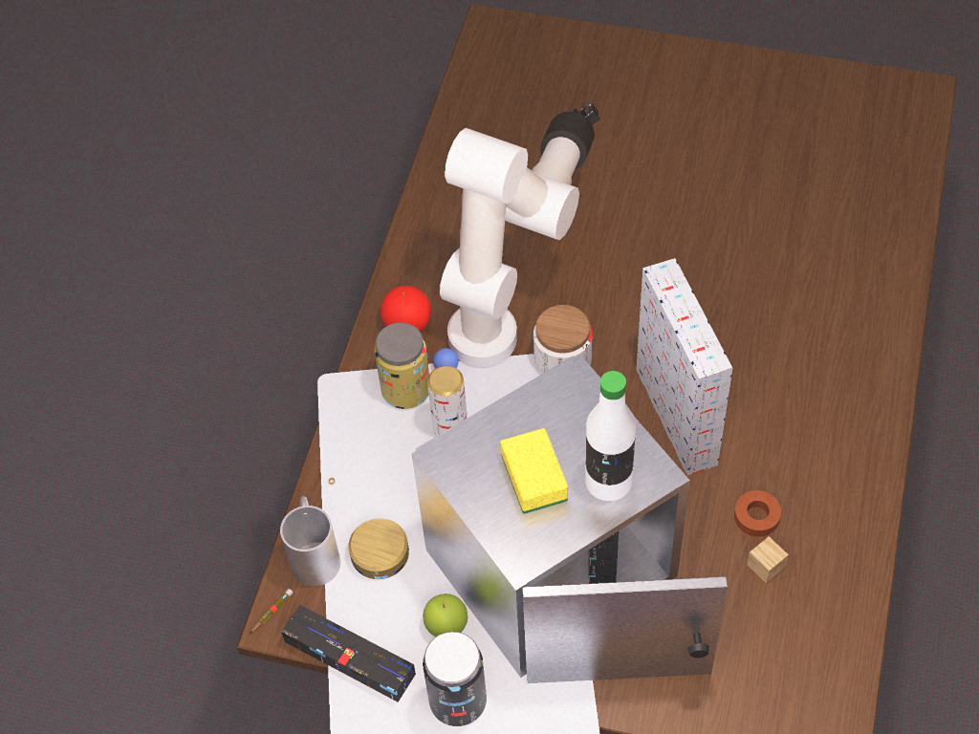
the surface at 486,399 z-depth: 2.50 meters
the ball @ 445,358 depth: 2.50 meters
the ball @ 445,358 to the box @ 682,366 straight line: 0.41 meters
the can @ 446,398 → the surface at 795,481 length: 0.53 meters
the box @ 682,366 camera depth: 2.26 meters
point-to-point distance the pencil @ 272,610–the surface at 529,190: 0.70 meters
